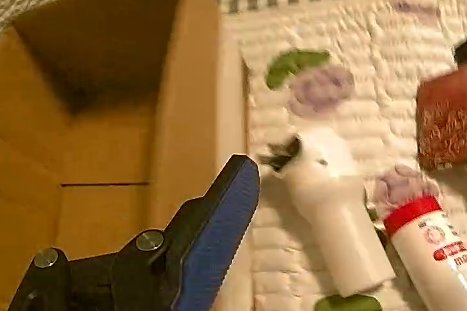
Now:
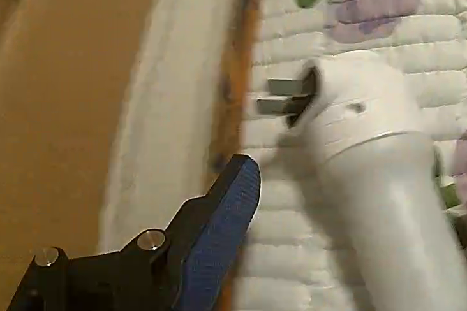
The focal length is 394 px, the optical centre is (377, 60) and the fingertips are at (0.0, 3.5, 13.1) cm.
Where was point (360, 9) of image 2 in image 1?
[312, 92]
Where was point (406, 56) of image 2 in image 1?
[342, 127]
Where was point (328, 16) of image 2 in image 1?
[289, 96]
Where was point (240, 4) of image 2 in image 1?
[243, 87]
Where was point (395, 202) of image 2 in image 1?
[344, 217]
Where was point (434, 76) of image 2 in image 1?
[361, 141]
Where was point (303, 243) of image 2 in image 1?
[283, 246]
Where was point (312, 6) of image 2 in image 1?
[278, 87]
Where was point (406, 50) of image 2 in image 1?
[343, 122]
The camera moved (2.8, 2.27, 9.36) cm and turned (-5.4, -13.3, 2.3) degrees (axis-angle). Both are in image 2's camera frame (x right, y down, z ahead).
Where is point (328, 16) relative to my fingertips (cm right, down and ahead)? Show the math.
Same point in image 1: (289, 96)
Lens distortion: small
With the camera's turn undone = (289, 96) rotated by (5.4, 13.3, -2.3) degrees = (383, 60)
Shift in x = 383 - 328 = 55 px
Pixels from centre = 383 - 377 = 6 px
Depth = (focal length * move right - pixels from centre * move ahead) / shift = (394 * 2.8 - 6 * 9.36) / 55 = (1103.2 - 56.16) / 55 = 1047.04 / 55 = 19.0 cm
Right of the camera = (x - centre x) * depth / focal length = (328 - 377) * 19.0 / 394 = -2.4 cm
Down from the camera = (y - centre y) * depth / focal length = (16 - 60) * 19.0 / 394 = -2.1 cm
From the fingertips = (right, down, depth) - fingertips = (-2.4, -2.1, 19.0) - (0.0, 3.5, 13.1) = (-2.4, -5.6, 5.9) cm
Would closing now pinch that exact spot? no
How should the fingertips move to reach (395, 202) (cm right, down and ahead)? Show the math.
Same point in image 1: (344, 217)
Lens distortion: too large to triangulate
Depth by eye: about 11.5 cm
Right of the camera: about 0.6 cm
Down from the camera: about 4.4 cm
From the fingertips = (right, down, depth) - fingertips = (0.6, 4.4, 11.5) - (0.0, 3.5, 13.1) = (0.6, 0.9, -1.6) cm
Would closing now pinch that exact spot? yes
